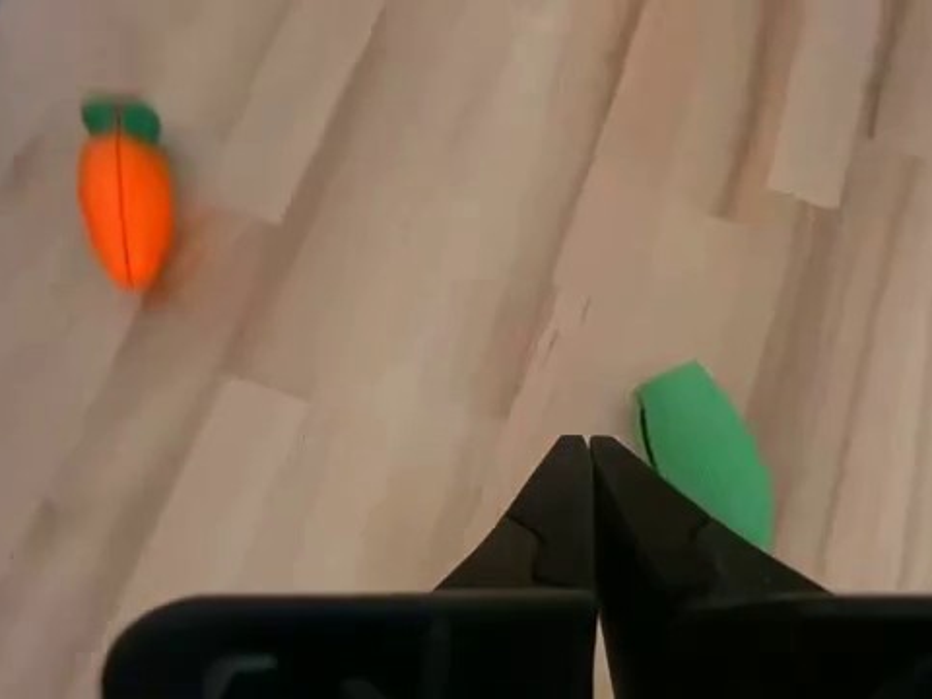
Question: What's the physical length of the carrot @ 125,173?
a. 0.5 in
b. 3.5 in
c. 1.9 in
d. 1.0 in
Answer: b.

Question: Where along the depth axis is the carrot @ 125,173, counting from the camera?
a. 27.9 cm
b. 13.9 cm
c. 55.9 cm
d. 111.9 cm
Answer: a.

